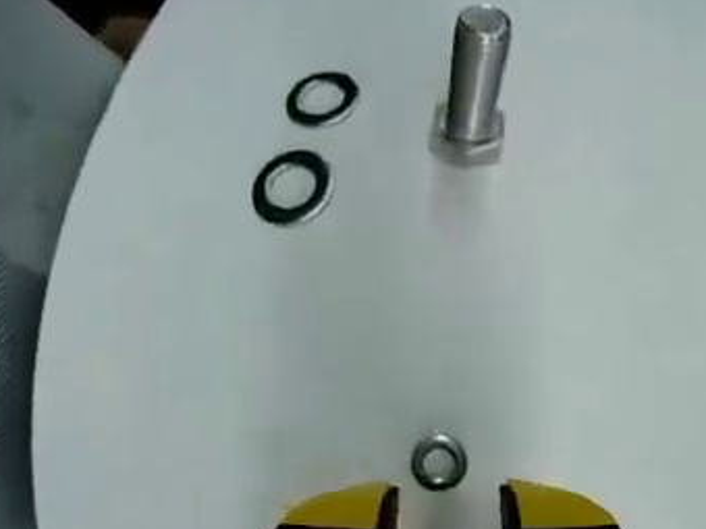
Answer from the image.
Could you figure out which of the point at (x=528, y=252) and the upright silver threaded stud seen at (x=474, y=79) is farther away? The point at (x=528, y=252)
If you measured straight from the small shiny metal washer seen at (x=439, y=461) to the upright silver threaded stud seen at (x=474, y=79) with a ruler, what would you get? 13.5 centimeters
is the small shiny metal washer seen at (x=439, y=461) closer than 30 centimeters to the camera Yes
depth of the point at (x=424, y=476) 13.9 centimeters
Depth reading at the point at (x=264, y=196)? 18.8 centimeters
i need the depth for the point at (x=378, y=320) 16.2 centimeters
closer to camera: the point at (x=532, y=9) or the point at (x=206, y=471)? The point at (x=206, y=471)
